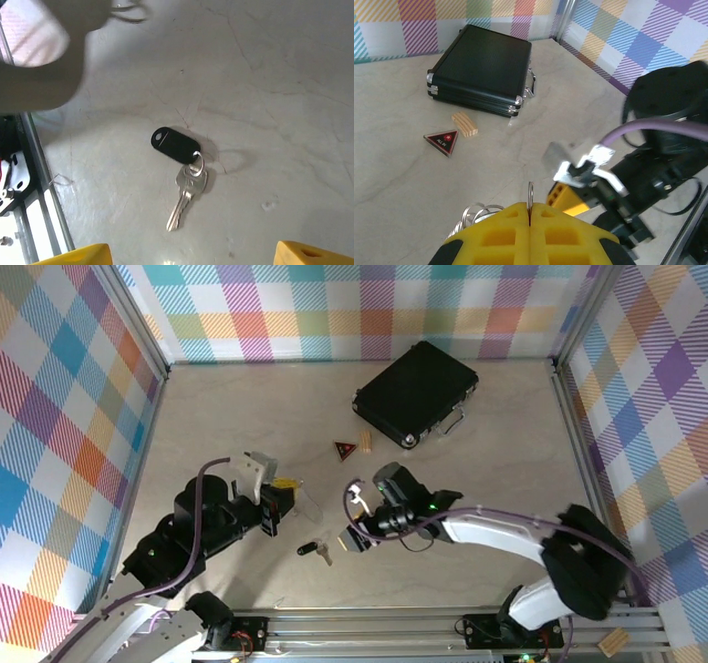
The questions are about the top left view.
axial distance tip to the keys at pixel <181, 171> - 0.113 m.
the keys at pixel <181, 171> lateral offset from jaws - Left: 0.007 m.
